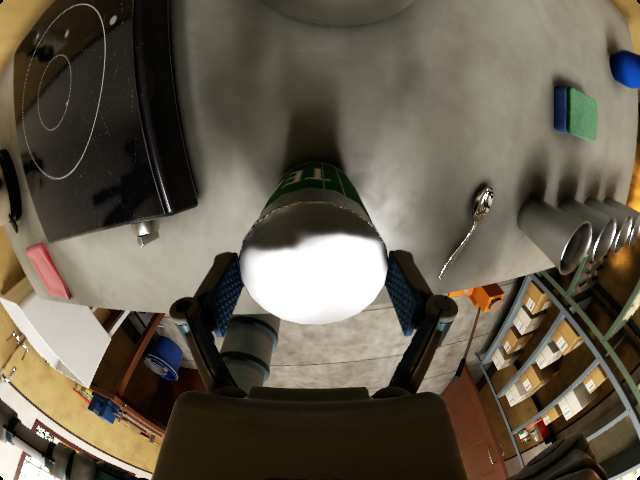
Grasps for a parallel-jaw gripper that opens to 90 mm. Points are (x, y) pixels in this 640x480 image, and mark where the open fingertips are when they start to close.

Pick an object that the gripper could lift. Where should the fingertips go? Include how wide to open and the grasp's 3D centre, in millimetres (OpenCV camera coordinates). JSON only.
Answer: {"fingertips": [[571, 142], [572, 85]], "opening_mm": 86, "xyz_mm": [359, -179, 166]}

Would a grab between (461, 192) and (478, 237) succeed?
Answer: Yes

